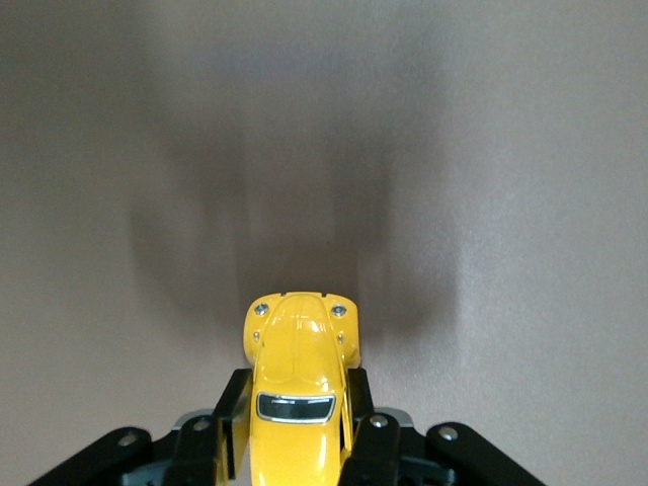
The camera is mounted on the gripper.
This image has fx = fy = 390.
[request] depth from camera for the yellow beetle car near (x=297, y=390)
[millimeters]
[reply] The depth is 138 mm.
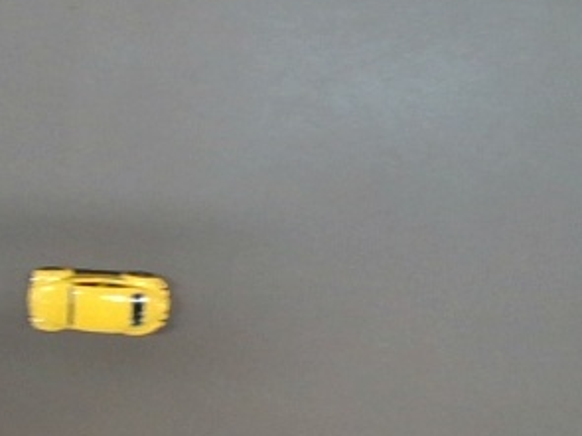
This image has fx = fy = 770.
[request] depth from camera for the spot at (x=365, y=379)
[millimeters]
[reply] The depth is 605 mm.
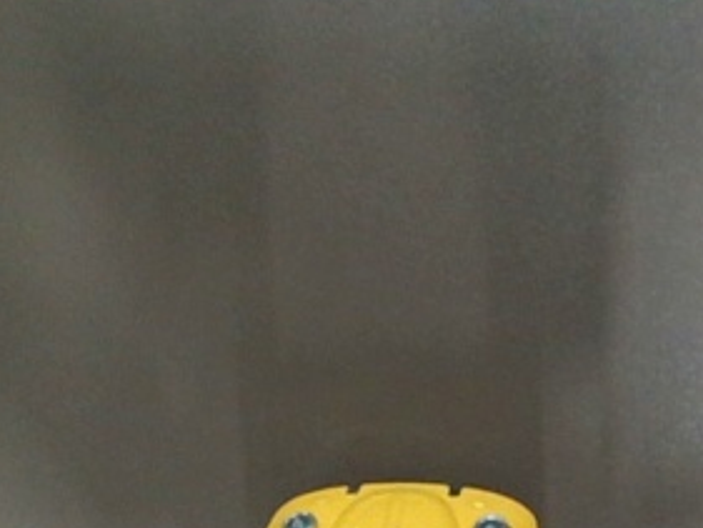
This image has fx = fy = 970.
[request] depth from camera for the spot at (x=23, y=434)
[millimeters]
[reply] The depth is 177 mm.
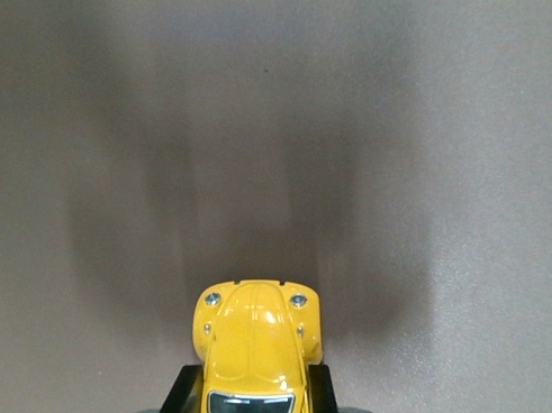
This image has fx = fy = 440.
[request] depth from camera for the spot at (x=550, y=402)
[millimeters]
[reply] The depth is 153 mm.
